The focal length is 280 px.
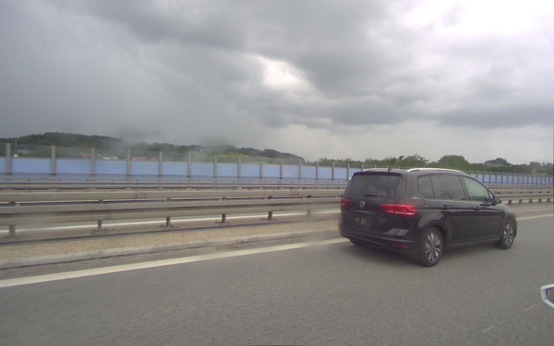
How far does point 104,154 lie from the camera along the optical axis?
1838cm

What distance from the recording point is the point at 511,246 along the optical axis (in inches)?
246

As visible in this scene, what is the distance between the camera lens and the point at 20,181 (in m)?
15.3

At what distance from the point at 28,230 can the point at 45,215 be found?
1009 mm

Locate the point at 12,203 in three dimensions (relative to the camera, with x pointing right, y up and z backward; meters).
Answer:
(-4.59, -0.48, -4.89)

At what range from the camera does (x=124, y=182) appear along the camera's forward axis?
701 inches

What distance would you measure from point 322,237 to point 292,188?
19.9m

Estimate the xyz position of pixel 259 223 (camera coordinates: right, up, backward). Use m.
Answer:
(-0.24, -0.58, -3.53)

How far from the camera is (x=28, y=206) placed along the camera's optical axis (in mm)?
4998

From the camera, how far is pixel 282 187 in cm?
2389

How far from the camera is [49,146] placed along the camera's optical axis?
665 inches

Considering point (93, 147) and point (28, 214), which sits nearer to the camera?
point (28, 214)

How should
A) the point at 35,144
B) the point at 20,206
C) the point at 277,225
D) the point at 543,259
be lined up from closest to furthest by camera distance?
the point at 277,225
the point at 20,206
the point at 543,259
the point at 35,144

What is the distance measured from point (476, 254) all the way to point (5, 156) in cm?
2201

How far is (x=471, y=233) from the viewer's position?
752 centimetres

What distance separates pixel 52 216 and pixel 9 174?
14.5 metres

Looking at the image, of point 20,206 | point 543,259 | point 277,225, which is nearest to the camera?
point 277,225

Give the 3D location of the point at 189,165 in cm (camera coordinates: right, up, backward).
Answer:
(-669, 68, -2127)

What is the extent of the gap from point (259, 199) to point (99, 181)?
17256mm

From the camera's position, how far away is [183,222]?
6842mm

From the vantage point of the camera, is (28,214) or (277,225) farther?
(28,214)

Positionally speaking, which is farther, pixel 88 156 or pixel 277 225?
pixel 88 156

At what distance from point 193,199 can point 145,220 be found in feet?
6.35
